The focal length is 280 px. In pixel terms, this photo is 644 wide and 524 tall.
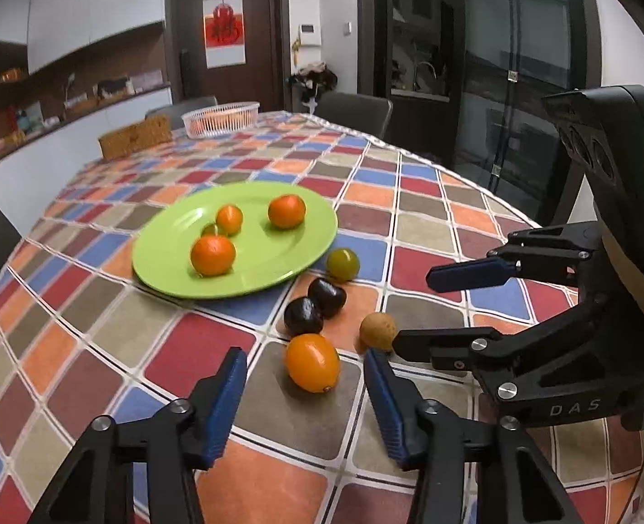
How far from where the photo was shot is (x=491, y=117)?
1.068 m

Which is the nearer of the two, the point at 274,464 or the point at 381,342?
the point at 274,464

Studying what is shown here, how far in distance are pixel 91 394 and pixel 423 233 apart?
0.361m

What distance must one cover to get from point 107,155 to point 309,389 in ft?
3.172

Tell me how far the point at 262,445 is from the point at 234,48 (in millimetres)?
2583

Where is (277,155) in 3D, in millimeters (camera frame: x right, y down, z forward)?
(-87, -216, 536)

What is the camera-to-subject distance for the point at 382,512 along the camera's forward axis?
0.099 metres

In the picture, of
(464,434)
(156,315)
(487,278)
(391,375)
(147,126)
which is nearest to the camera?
(464,434)

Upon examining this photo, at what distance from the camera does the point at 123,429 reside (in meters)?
0.059

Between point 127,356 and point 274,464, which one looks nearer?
point 274,464

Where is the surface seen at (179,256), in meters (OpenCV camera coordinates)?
(-0.143, -0.008, 0.256)

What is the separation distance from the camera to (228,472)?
115 millimetres

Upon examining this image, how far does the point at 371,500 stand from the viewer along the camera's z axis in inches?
4.16

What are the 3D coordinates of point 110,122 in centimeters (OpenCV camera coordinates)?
(-135.1, -95.5, 126.9)

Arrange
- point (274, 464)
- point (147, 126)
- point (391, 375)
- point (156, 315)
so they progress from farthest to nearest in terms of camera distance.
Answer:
point (147, 126), point (156, 315), point (274, 464), point (391, 375)

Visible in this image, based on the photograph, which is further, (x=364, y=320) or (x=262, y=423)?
(x=364, y=320)

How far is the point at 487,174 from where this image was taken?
1214 millimetres

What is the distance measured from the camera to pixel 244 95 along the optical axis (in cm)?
204.7

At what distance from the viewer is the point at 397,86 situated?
220.0 cm

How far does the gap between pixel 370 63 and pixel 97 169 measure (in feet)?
5.850

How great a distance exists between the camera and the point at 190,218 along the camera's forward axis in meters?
0.313

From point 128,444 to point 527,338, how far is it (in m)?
0.137

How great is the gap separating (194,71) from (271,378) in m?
2.458
